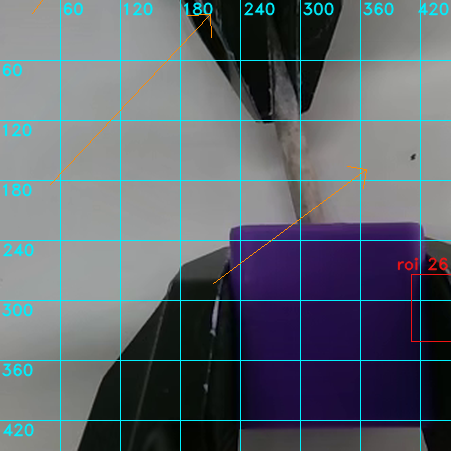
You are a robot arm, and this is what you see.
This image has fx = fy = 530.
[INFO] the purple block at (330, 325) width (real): 27 mm.
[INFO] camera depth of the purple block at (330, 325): 76 mm.
